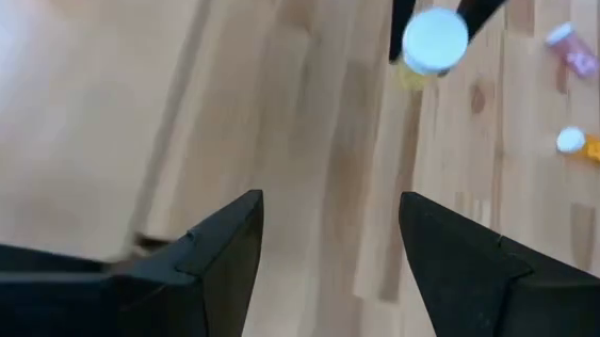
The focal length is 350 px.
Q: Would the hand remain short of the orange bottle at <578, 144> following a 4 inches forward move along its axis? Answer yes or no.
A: Yes
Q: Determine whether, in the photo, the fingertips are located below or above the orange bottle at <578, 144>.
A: Below
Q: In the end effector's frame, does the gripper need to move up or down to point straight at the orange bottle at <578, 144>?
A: Down
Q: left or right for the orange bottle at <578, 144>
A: right
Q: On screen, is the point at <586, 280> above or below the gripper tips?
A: Below
